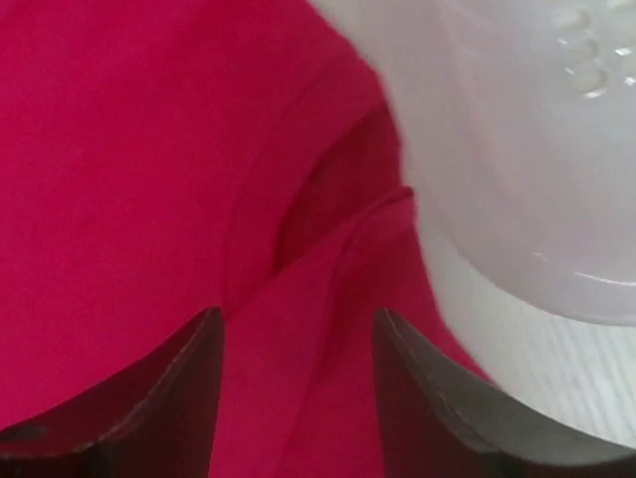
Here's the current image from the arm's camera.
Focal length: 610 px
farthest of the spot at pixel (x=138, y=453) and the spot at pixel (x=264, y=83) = the spot at pixel (x=264, y=83)
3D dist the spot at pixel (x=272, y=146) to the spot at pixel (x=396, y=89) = 48 millimeters
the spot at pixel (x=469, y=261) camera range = 221 millimeters
